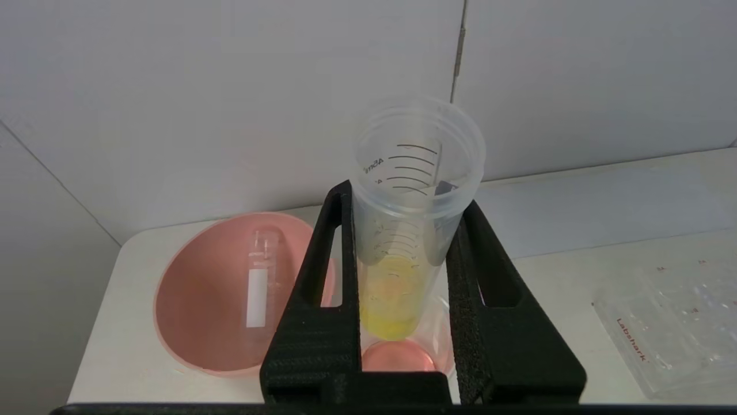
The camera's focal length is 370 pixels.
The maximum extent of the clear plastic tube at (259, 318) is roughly 10.3 centimeters.
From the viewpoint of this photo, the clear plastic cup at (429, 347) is 34.1 centimeters away.
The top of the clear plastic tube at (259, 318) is 5.9 centimeters above the tabletop.
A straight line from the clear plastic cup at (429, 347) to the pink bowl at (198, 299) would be 22.0 centimeters long.
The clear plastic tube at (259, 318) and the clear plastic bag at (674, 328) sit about 37.0 centimeters from each other.
